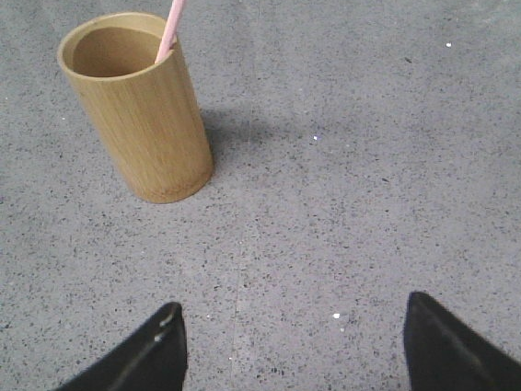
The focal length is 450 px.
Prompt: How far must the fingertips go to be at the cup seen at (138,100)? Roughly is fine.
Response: approx. 0.23 meters

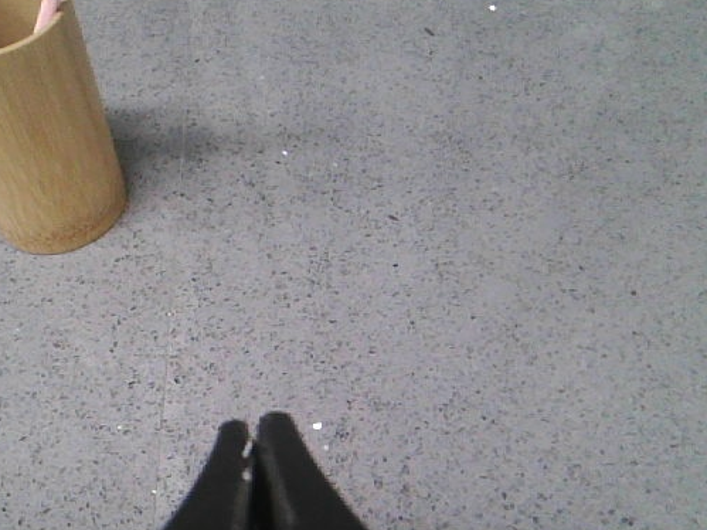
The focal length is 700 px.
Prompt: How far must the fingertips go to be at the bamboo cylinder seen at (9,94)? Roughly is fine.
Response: approx. 0.23 meters

